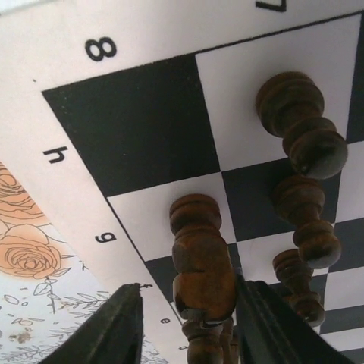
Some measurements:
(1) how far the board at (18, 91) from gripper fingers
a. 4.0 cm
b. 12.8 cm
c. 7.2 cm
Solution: c.
